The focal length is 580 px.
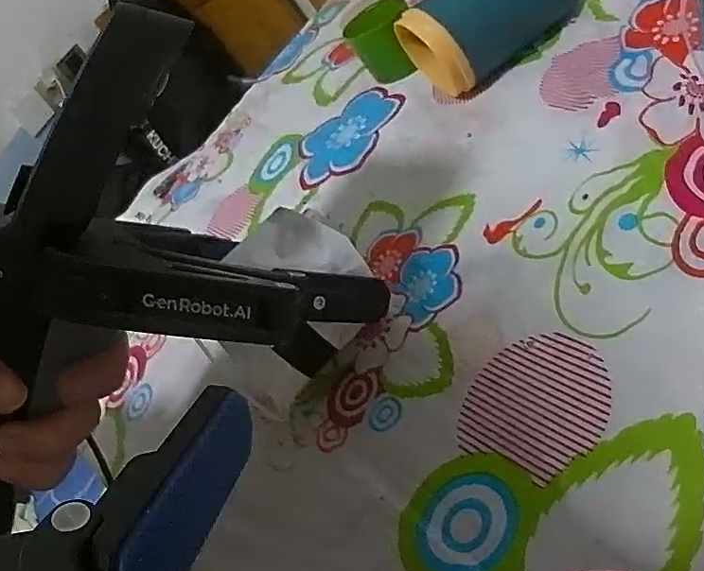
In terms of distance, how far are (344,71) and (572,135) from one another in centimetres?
25.7

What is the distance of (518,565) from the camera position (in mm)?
172

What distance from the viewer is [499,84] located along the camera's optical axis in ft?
1.08

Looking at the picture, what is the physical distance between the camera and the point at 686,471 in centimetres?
15.4

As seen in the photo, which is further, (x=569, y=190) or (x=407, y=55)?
(x=407, y=55)

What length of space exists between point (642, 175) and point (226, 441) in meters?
0.20

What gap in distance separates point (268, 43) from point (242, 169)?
0.69 metres

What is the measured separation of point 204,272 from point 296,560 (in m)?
0.13

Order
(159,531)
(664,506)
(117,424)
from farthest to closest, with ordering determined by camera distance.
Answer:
(117,424), (664,506), (159,531)

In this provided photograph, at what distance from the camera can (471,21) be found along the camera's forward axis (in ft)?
1.00

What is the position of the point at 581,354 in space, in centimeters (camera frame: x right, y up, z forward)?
(8.3, -2.7, 20.1)

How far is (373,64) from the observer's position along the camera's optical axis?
0.40 meters

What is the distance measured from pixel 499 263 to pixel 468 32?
0.15 meters

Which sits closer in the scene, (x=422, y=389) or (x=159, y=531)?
(x=159, y=531)

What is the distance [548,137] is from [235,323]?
0.19 metres

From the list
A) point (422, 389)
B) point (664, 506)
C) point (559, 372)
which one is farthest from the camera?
point (422, 389)

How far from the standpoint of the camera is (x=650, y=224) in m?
0.21

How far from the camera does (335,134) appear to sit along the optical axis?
0.41 metres

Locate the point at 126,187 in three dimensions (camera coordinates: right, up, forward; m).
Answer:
(-0.441, 0.175, 1.057)

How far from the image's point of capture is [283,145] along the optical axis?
44.8 centimetres

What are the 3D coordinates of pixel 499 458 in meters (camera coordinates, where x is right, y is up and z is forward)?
(0.051, -0.063, 0.199)

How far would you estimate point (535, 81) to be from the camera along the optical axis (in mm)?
308

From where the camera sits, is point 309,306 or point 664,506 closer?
point 664,506
